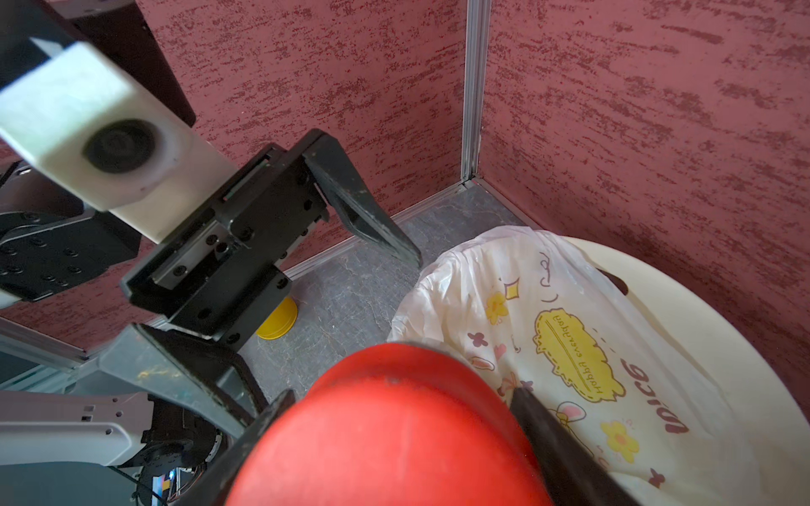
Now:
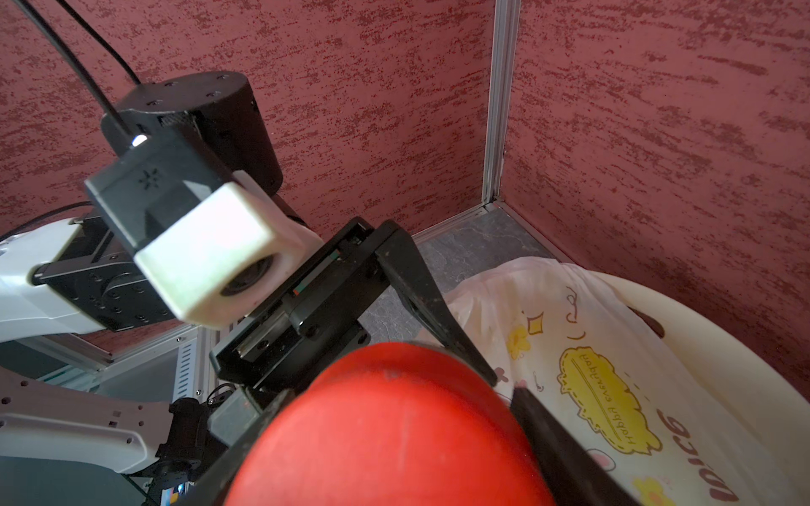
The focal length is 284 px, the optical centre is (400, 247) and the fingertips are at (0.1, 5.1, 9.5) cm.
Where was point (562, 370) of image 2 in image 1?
[538, 331]
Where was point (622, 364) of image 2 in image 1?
[590, 322]
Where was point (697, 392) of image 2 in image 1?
[655, 340]
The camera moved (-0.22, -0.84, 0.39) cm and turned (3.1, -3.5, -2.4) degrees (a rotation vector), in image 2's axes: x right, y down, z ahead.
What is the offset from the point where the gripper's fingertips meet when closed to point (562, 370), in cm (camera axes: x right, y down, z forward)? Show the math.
In image 1: (538, 331)
Lens distortion: small, but non-square pixels can throw off triangulation
Depth ~ 29.2 cm
Right of the camera ~ 16.8 cm
Down from the camera ~ 11.7 cm
From the fingertips = (right, down, depth) - fingertips = (16.8, 11.7, 29.2) - (0.1, 5.1, 9.5) = (16.7, 6.6, 19.7) cm
Would the fingertips close on that exact spot? no
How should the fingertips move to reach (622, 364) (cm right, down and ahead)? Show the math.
In image 1: (590, 322)
Lens distortion: small, but non-square pixels can throw off triangulation
Depth ~ 25.1 cm
Right of the camera ~ 19.6 cm
Down from the camera ~ 9.7 cm
From the fingertips = (right, down, depth) - fingertips = (19.6, 9.7, 25.1) - (0.1, 5.1, 9.5) = (19.5, 4.6, 15.6) cm
Would the fingertips close on that exact spot? no
